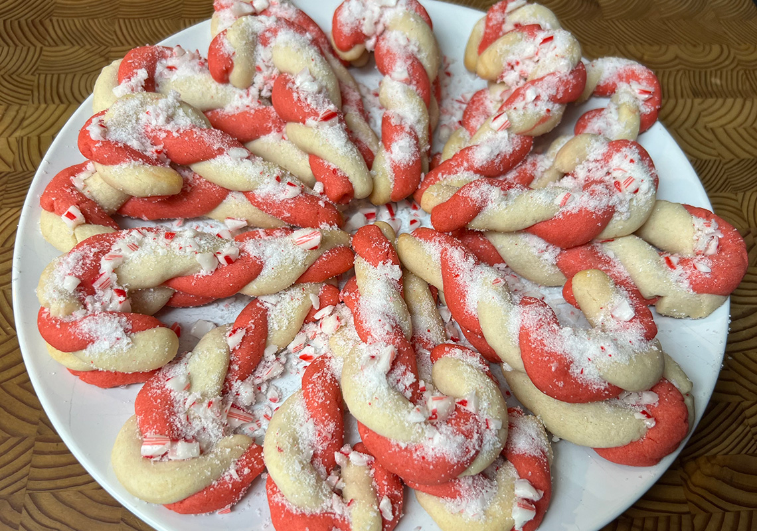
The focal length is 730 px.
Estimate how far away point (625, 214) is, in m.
0.272
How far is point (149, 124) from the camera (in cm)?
26.8
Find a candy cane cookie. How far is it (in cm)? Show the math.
Location: (151, 281)
Opposite edges: (39, 328), (346, 235)
Size in pixels = √((346 − 39)² + (328 − 235)²) = 321 px
True size ≈ 11.0 cm
Depth = focal length × true size / size in pixels = 730 × 11.0 / 321 = 25.0 cm
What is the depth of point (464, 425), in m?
0.230
